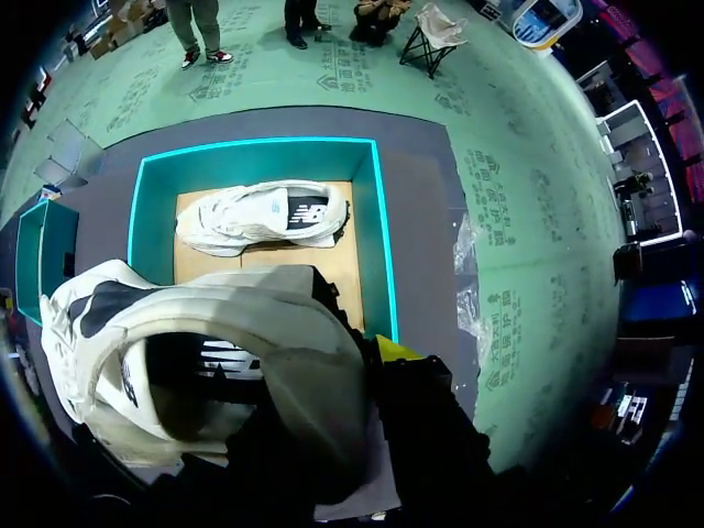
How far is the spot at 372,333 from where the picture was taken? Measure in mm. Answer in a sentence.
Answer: In camera coordinates, the spot at 372,333 has a depth of 362 mm.
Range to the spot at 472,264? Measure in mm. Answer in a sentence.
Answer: The spot at 472,264 lies at roughly 1427 mm from the camera.
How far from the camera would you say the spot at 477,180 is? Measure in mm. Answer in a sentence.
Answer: The camera is separated from the spot at 477,180 by 1561 mm.
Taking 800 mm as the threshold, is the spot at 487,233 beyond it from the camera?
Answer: yes
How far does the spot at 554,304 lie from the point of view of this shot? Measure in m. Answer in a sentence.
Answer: The range from the camera to the spot at 554,304 is 1.641 m.
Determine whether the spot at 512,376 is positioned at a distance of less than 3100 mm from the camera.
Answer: yes
